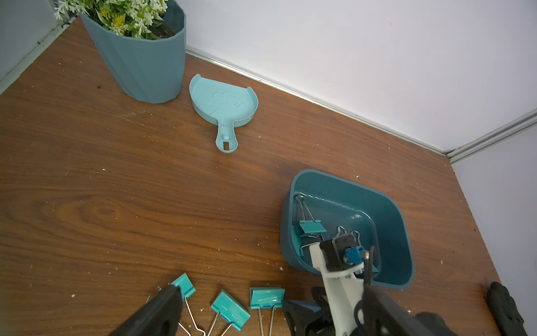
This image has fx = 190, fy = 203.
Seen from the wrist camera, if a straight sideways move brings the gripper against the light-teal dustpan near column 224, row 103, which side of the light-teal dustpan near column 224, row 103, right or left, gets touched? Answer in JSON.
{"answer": "right"}

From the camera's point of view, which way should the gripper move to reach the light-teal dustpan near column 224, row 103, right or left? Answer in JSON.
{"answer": "left"}

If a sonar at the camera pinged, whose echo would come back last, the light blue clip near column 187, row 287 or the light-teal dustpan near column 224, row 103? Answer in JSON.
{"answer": "the light-teal dustpan"}

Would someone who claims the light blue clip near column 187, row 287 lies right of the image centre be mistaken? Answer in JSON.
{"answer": "yes"}

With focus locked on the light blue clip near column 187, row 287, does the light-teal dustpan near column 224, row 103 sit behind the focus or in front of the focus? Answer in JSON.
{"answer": "behind the focus"}

